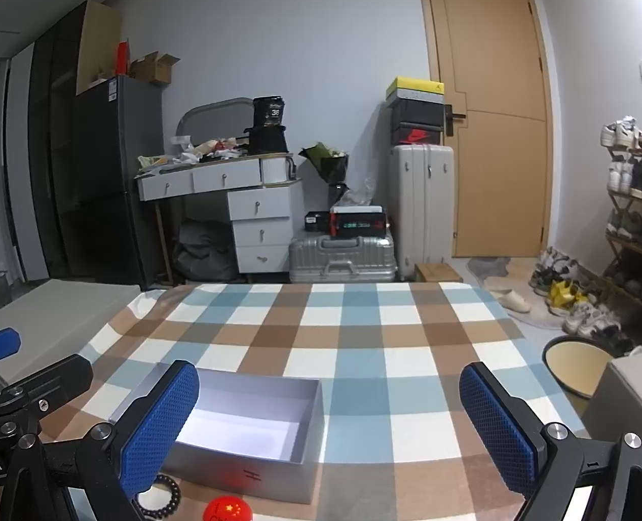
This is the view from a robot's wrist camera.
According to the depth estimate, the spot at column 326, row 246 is 1.4 meters from the camera.
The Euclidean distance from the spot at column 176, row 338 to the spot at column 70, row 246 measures 2.2 meters.
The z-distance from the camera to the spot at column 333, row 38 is 1.6 meters.
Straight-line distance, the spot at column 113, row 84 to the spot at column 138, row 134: 0.4 meters.
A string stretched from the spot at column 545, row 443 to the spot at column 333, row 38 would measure 2.2 meters.
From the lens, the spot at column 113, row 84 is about 1.4 meters away.
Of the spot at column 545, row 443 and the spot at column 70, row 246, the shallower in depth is the spot at column 545, row 443.
